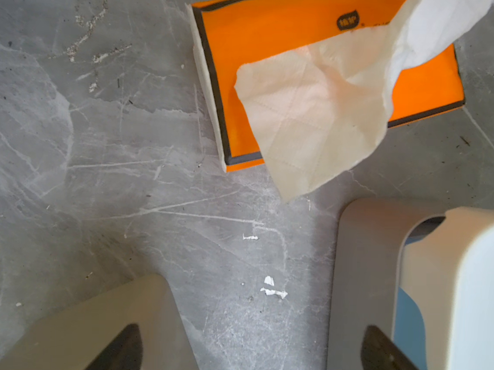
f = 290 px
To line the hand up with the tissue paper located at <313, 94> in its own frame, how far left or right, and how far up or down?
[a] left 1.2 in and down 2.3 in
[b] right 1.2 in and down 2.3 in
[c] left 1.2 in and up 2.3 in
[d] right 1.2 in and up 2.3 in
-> [d]
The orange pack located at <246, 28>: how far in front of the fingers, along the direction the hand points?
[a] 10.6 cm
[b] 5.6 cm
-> [a]
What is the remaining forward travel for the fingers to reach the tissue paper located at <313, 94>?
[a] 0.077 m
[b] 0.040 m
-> [a]
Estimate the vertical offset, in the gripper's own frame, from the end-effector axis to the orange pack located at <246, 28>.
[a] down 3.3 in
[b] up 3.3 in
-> [b]
